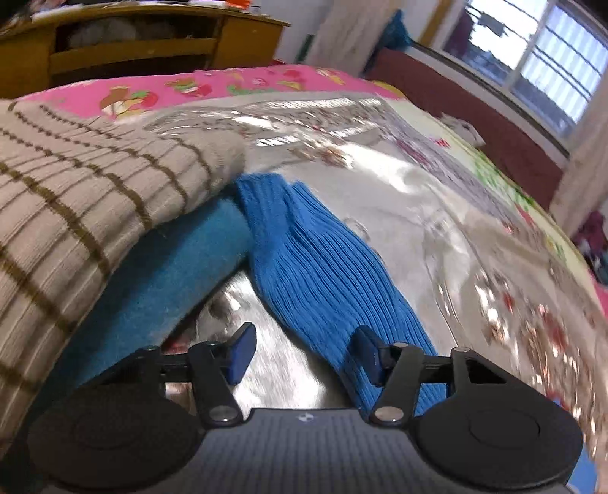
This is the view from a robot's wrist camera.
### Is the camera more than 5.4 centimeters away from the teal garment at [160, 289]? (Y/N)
Y.

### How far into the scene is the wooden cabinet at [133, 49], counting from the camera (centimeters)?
About 55.5 centimeters.

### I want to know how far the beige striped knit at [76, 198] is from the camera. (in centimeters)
About 7.0 centimeters.

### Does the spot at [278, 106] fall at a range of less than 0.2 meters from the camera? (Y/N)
N.

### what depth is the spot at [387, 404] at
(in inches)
About 2.5 inches.

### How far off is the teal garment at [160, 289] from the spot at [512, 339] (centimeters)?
About 34.7 centimeters.

